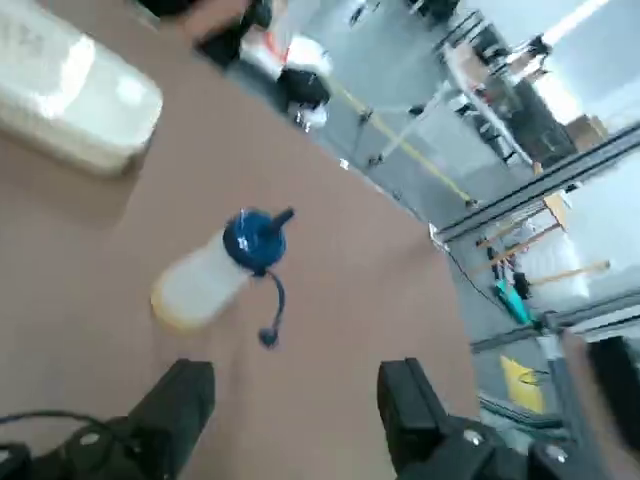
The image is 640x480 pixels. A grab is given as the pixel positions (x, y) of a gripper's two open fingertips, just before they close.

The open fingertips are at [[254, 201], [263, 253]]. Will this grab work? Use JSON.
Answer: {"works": true}

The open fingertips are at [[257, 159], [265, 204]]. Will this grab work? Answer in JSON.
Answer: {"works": false, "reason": "misses"}

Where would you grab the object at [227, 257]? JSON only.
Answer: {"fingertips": [[264, 279], [269, 194]]}

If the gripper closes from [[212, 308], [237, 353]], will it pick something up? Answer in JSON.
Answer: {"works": false, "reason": "misses"}

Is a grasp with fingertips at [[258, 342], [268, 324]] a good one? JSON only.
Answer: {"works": false, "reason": "too_narrow"}

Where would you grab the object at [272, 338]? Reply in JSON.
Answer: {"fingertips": [[253, 329], [271, 347]]}

